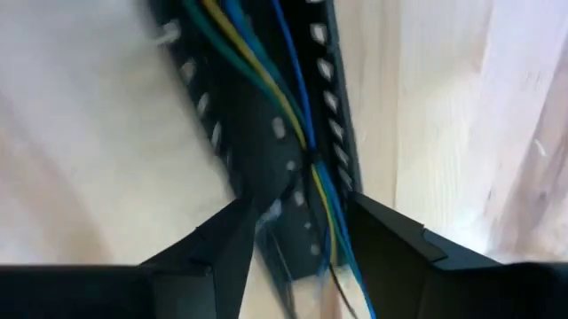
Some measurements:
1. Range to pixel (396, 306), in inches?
~2.8 inches
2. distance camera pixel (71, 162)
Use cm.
~14.4 centimeters
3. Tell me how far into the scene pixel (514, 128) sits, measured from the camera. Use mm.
~179 millimeters
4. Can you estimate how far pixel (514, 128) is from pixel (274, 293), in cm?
~20.2 centimeters
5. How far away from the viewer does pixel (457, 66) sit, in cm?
~15.0 centimeters
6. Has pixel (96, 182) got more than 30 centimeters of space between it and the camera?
no
